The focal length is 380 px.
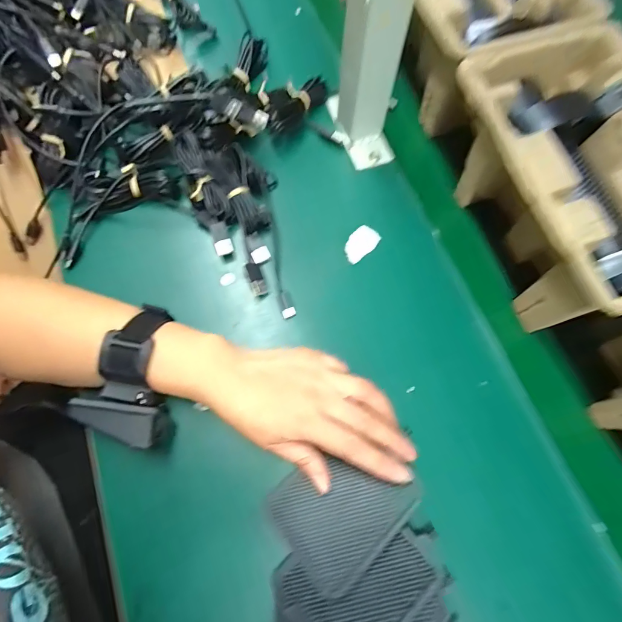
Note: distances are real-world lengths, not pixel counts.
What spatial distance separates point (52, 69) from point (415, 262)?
1.264 feet

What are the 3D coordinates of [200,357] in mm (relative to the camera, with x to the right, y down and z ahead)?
(-82, 35, 280)

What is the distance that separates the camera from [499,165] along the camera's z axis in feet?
1.041

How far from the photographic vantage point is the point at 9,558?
0.213 meters

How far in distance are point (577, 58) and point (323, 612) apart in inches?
18.99

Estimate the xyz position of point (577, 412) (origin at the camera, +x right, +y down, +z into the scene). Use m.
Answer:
(0.242, 0.092, 0.341)

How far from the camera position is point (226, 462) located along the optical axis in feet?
1.007

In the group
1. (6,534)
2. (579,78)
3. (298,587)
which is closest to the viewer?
(6,534)

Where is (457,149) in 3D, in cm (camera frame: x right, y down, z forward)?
(15.8, -17.5, 40.5)

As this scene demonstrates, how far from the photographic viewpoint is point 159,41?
1.385 feet

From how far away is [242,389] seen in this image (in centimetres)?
27.6

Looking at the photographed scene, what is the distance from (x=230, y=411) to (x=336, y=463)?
0.306 feet

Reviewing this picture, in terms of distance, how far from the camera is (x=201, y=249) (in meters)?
0.364

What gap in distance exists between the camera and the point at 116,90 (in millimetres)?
387

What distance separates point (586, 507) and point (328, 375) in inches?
9.53

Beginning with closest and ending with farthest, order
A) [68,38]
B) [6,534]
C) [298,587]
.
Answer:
[6,534]
[298,587]
[68,38]

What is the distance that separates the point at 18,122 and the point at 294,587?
17.95 inches

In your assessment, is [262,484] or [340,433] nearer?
[340,433]

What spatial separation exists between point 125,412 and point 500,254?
0.392 meters

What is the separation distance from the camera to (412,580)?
0.254 metres

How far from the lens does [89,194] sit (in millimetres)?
356

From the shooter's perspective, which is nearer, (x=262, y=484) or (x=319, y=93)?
(x=262, y=484)

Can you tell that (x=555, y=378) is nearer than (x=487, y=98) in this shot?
No
